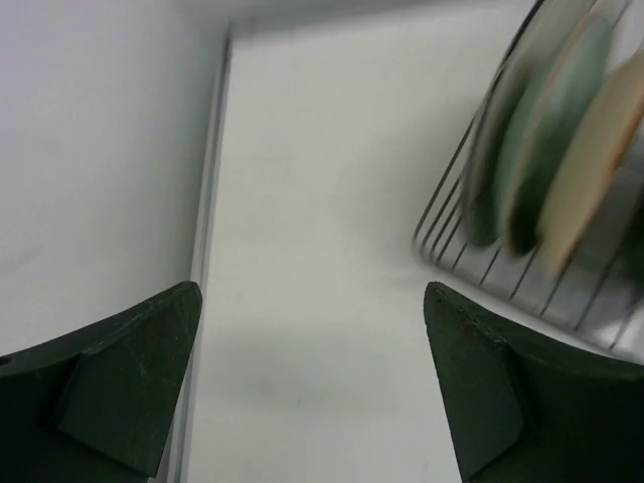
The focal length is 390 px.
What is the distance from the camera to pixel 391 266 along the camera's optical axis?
1.444 ft

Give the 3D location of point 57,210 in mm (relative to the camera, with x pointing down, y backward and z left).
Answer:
(-39, -422, 290)

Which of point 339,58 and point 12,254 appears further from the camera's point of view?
point 339,58

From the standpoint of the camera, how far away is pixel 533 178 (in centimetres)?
25.8

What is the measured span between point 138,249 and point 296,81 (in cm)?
31.6

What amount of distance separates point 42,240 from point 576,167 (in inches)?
18.98

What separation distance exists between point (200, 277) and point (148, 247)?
0.102m

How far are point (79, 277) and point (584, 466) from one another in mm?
502

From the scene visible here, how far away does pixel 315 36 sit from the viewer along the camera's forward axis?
1.834 feet

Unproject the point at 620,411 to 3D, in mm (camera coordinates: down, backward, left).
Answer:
(22, -51, -39)

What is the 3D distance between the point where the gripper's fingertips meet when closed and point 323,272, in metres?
0.314

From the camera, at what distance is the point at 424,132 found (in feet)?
1.532

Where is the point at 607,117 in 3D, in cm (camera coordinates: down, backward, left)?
(-7.7, -23.2, -16.9)

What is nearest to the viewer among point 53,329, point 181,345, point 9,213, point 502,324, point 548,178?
point 502,324

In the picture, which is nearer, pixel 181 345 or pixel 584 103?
pixel 181 345

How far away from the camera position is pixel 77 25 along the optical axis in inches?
17.81

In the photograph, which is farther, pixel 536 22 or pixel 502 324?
pixel 536 22

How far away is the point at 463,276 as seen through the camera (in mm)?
405

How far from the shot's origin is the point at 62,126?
1.415 ft

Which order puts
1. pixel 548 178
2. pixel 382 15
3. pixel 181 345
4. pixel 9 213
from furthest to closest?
pixel 382 15 > pixel 9 213 > pixel 548 178 > pixel 181 345

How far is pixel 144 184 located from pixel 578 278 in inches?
21.18

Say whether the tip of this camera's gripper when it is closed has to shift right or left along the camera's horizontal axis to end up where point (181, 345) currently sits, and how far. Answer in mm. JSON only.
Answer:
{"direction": "left", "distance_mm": 42}

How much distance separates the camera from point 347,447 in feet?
1.336

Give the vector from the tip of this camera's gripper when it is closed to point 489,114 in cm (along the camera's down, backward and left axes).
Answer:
(-9.9, -9.4, -10.9)

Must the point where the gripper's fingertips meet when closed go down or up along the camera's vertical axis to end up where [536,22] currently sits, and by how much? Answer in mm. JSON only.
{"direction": "up", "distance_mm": 155}

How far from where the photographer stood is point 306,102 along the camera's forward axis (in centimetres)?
52.8
